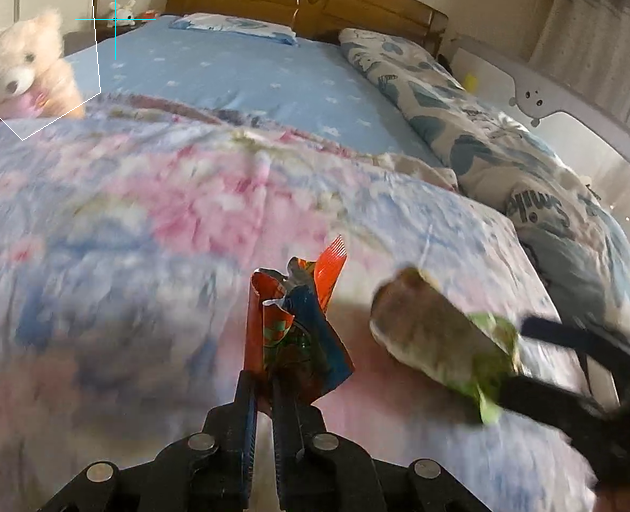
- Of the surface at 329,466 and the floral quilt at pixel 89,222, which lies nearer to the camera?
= surface at 329,466
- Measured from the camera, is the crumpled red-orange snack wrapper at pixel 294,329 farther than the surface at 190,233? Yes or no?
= no
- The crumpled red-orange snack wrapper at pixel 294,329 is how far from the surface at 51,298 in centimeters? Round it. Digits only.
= 14
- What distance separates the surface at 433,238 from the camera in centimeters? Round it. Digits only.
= 29
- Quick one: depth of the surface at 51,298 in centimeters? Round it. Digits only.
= 13
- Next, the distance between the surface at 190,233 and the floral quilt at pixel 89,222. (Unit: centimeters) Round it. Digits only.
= 7
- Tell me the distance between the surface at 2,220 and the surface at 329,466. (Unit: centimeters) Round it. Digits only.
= 25
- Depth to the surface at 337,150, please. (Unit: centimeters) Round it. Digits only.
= 48
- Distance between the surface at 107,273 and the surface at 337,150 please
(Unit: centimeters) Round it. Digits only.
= 39
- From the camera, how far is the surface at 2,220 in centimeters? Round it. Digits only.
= 15
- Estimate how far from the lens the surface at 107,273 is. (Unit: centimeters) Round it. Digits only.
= 16
